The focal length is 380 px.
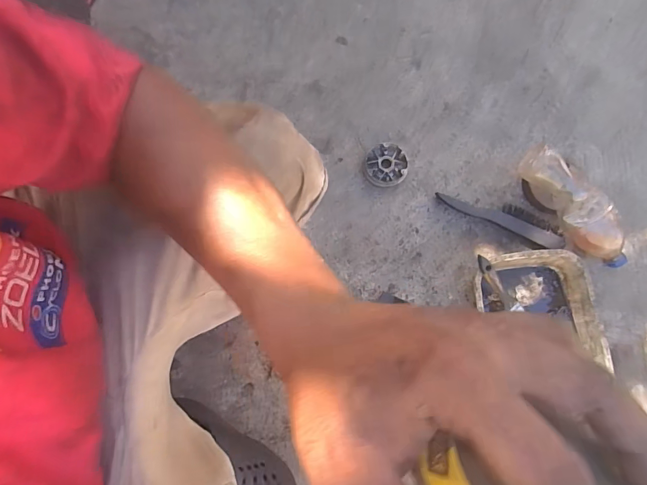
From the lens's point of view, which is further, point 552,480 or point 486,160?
point 486,160

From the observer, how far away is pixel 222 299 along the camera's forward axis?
0.40 m

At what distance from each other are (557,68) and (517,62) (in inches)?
3.10

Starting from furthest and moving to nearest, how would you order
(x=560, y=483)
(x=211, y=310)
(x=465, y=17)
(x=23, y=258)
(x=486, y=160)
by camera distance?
(x=465, y=17), (x=486, y=160), (x=211, y=310), (x=23, y=258), (x=560, y=483)

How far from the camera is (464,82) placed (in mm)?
790

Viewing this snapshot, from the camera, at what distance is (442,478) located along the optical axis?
138 millimetres

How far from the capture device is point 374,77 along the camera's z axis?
792mm

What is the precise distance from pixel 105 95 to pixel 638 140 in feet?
3.06

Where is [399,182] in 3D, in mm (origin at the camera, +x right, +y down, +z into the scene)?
(144, -114, 722)

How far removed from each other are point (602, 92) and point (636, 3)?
23.6 centimetres

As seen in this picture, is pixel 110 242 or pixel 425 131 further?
pixel 425 131

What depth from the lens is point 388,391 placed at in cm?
12.6

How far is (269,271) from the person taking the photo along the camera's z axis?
18.0 centimetres

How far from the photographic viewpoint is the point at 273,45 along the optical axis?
2.647 feet

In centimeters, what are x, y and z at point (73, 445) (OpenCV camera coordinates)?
(-16.6, 13.4, 25.2)

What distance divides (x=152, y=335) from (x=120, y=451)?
0.304ft

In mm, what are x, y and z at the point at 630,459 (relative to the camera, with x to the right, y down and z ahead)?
(110, 78, 137)

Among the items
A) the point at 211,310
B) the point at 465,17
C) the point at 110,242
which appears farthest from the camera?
the point at 465,17

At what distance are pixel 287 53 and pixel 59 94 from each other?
68.9cm

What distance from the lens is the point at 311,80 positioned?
0.79 metres

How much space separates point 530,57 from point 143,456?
931 millimetres

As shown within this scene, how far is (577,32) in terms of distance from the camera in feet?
2.62

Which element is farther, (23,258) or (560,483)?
(23,258)
